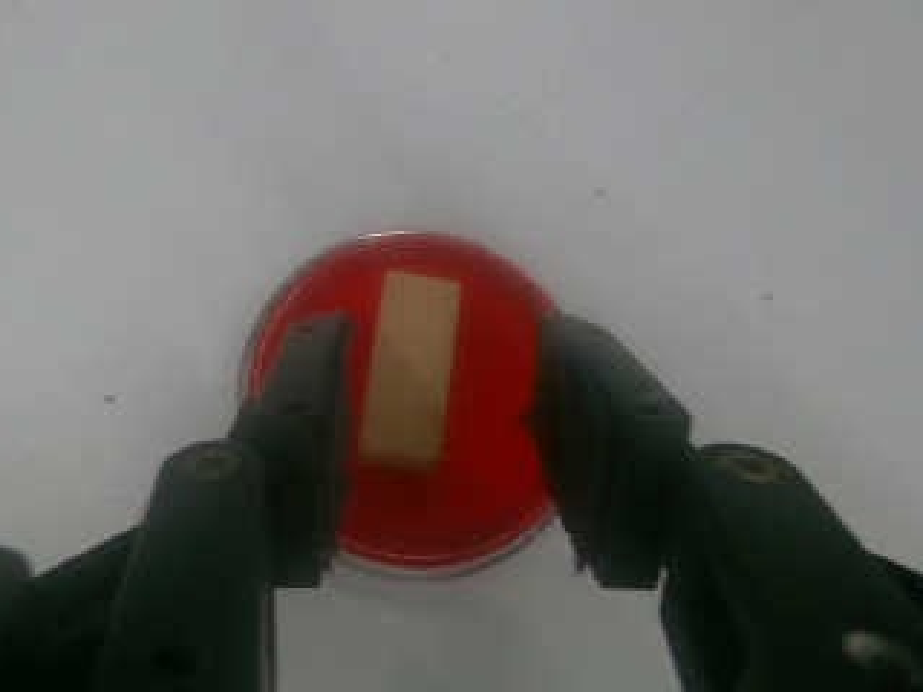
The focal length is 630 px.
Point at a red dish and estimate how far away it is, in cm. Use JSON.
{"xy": [486, 382], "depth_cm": 14.2}
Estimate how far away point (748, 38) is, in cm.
19.1
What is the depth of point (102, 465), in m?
0.144
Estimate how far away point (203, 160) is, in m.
0.166
